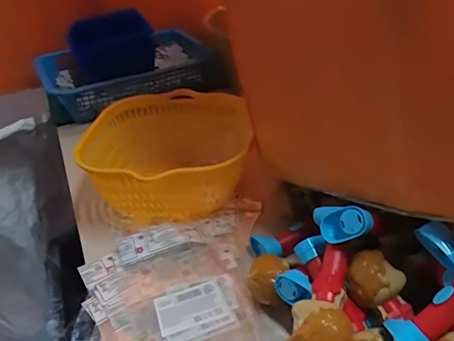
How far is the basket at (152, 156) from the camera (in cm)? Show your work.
Opposite edges: (73, 150), (248, 150)
Physical span ≈ 20.9 cm
Span in pixels = 248 − 73 = 175 px
Focal length ≈ 440 px
Depth = focal length × physical span ÷ span in pixels = 440 × 20.9 ÷ 175 = 52.5 cm
